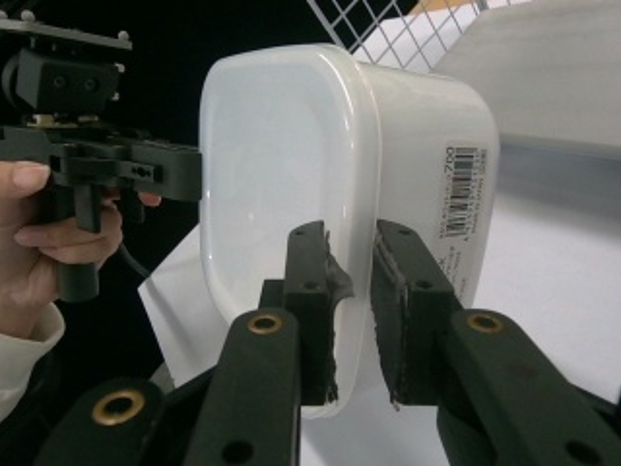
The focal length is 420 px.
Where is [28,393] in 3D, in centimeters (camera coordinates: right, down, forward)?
(-27.6, 15.6, 41.1)

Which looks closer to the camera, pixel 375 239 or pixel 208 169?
pixel 375 239

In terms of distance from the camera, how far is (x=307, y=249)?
9.3cm

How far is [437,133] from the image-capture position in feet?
0.446

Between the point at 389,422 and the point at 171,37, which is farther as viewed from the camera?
the point at 171,37

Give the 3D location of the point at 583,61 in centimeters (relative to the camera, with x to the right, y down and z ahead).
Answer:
(18.9, -11.9, 28.8)

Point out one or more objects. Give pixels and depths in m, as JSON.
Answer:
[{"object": "white container", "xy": [309, 166], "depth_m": 0.130}]

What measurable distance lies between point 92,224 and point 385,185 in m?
0.185

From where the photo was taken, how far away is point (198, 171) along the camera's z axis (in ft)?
0.692

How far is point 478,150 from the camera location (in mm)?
151

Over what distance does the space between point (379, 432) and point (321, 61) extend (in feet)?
0.652

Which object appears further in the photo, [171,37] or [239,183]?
[171,37]

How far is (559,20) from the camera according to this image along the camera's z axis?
1.075 feet

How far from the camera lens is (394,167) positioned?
0.409 ft

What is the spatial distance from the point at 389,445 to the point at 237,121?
0.182 meters

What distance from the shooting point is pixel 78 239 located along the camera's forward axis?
0.859 ft

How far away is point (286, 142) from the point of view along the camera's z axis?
0.146 meters

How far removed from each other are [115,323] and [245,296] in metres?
1.251
